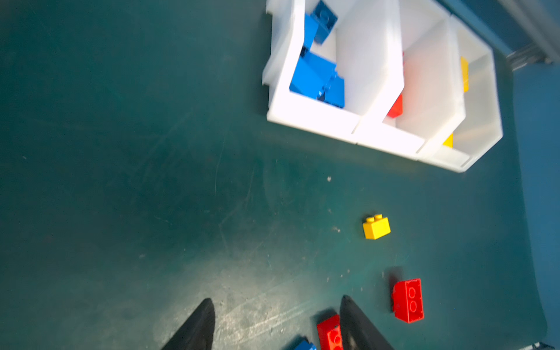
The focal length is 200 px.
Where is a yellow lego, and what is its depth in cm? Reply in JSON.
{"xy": [376, 225], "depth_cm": 25.3}
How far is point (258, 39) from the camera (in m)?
0.23
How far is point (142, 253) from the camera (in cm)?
16.2
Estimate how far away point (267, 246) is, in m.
0.20
